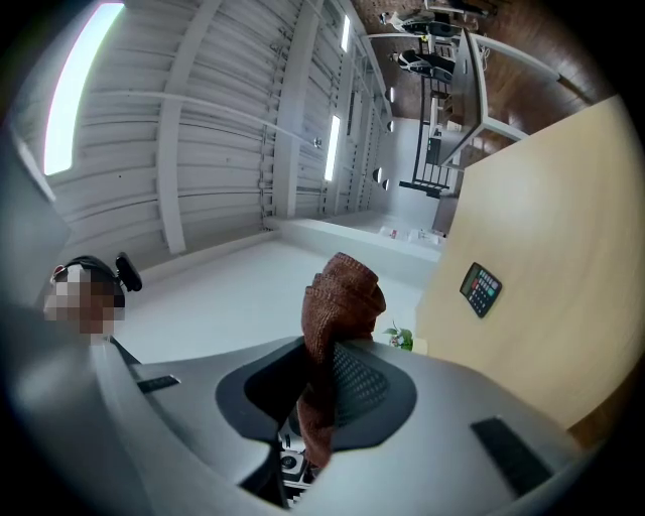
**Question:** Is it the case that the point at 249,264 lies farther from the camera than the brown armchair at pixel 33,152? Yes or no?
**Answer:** No brown armchair visible.

**Question:** How far from the camera would you say the cloth at pixel 341,298 is? Roughly is fine.
**Answer:** 0.1 meters.

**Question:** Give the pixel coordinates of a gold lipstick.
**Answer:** Not in view.

**Question:** Report the depth value at the point at 362,153. Roughly is fine.
**Answer:** 4.0 meters.

**Question:** How far away does the point at 276,122 sit from the point where this was shot? Roughly is fine.
**Answer:** 1.8 meters.

